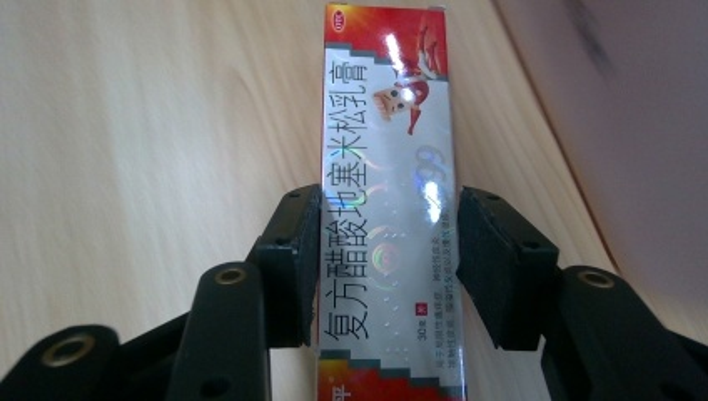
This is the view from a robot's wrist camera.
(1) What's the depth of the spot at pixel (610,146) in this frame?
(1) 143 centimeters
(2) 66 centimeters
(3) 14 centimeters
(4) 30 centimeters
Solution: (3)
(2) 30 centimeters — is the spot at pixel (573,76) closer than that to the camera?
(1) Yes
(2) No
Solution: (1)
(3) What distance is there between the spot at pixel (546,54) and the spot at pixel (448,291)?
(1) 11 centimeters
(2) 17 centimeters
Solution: (1)
